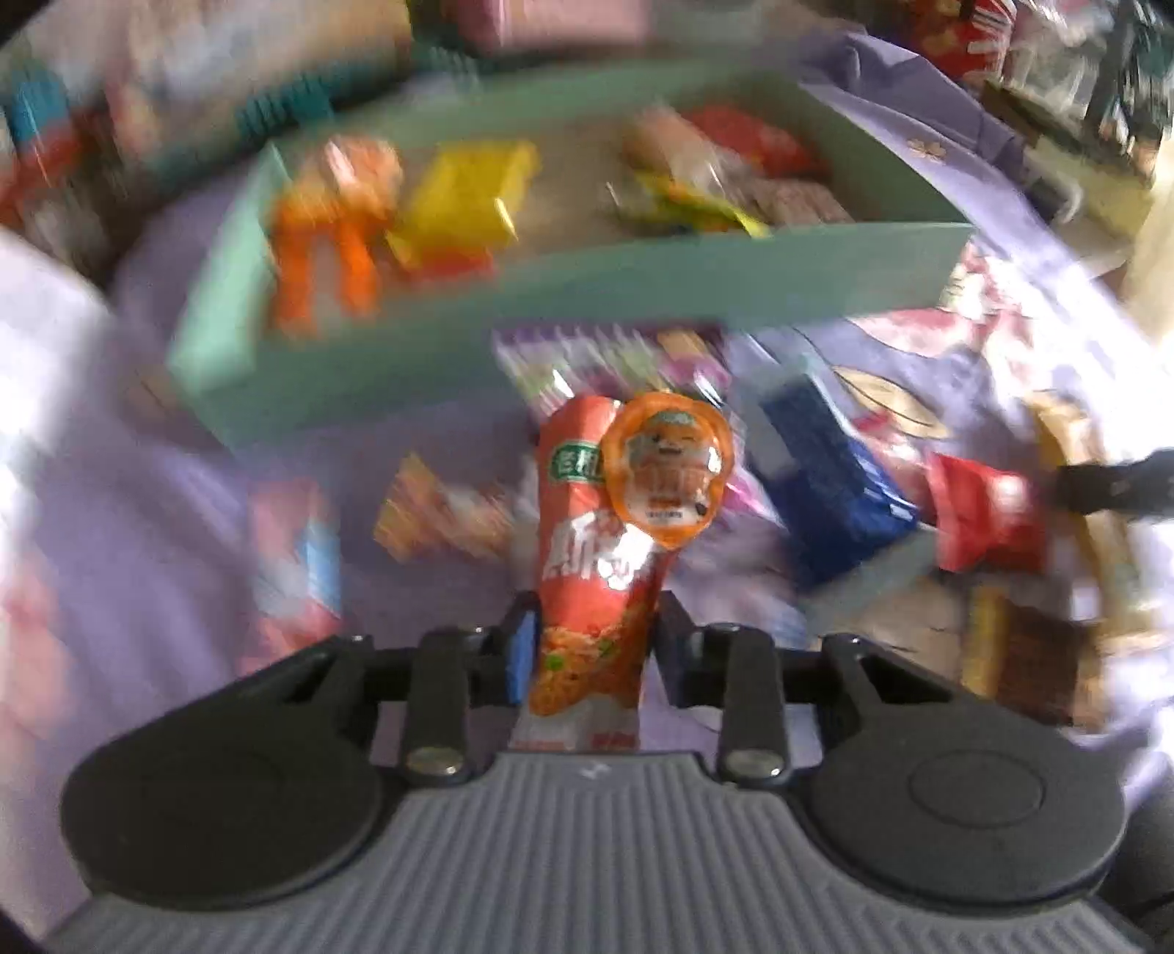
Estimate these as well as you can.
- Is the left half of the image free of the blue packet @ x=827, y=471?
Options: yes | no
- yes
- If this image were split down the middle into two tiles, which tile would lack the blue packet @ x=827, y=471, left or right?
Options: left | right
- left
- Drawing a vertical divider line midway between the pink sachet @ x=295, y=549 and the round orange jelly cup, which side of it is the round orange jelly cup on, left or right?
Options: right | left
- right
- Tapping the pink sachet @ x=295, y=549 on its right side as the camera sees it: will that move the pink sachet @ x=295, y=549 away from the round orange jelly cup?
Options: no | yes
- yes
